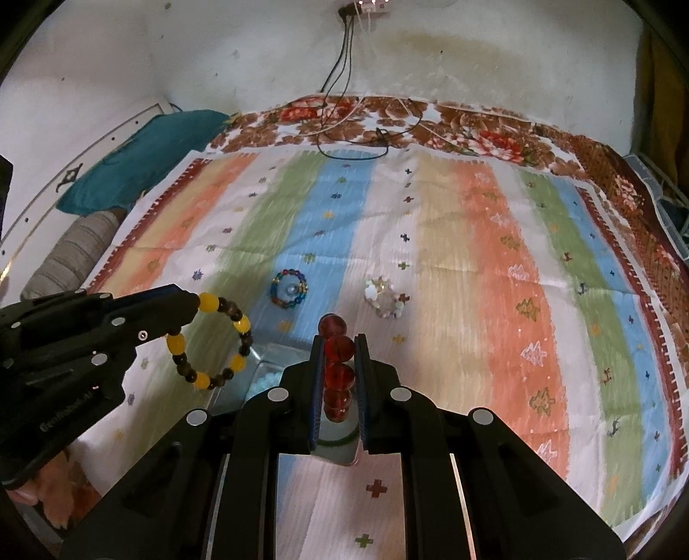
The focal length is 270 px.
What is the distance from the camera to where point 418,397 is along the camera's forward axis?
77mm

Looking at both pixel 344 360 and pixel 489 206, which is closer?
pixel 344 360

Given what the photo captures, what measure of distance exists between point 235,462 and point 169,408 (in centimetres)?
30.2

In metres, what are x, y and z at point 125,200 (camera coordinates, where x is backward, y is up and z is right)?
(-0.538, 0.230, -0.621)

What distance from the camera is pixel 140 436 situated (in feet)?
0.72

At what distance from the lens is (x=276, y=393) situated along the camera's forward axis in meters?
0.08

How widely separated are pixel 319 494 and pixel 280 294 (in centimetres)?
26.1

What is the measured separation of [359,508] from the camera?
0.18 metres

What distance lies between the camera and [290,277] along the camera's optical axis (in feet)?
1.26

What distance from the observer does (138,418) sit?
0.770 ft

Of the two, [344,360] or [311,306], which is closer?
[344,360]

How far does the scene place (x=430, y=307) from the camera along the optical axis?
0.33 m

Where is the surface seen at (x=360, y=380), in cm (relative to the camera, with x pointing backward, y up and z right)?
(-9.0, -3.5, 0.6)

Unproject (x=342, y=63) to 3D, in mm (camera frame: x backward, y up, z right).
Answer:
(-698, 762, -4)

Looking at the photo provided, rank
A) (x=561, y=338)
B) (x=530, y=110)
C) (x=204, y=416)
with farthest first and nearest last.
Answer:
(x=530, y=110) → (x=561, y=338) → (x=204, y=416)

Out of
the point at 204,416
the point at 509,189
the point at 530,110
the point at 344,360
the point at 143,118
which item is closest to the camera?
the point at 204,416

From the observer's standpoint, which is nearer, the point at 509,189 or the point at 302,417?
the point at 302,417

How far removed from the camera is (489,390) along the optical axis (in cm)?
25.0

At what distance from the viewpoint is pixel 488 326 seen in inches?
11.92

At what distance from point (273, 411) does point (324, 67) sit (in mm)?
1033

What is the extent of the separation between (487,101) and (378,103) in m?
0.40

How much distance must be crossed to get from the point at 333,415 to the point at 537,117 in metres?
1.11

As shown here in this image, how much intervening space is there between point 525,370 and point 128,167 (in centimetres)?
105.5
